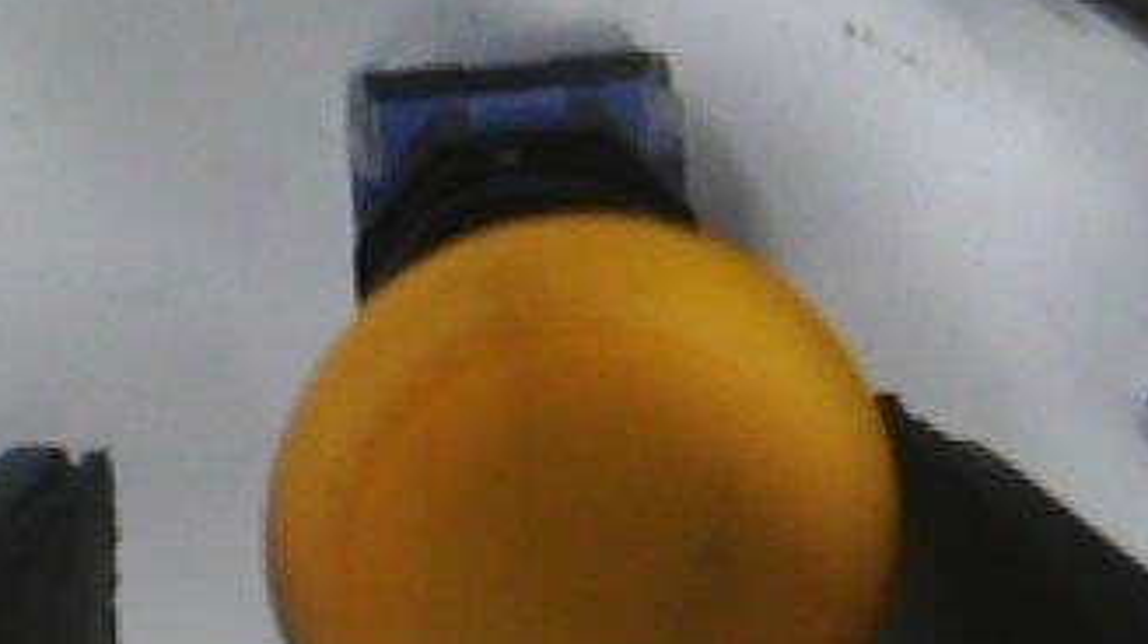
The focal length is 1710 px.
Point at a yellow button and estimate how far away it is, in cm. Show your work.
Location: (582, 502)
Edge pixels: (271, 525), (894, 525)
Span in the image = 894 - 271 = 623 px
Physical span ≈ 3.8 cm
Distance from the camera = focal length × physical span / span in the image = 1710 × 3.8 / 623 = 10.4 cm
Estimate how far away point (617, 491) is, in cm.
10.1
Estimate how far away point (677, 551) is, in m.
0.10
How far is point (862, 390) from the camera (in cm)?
10.5
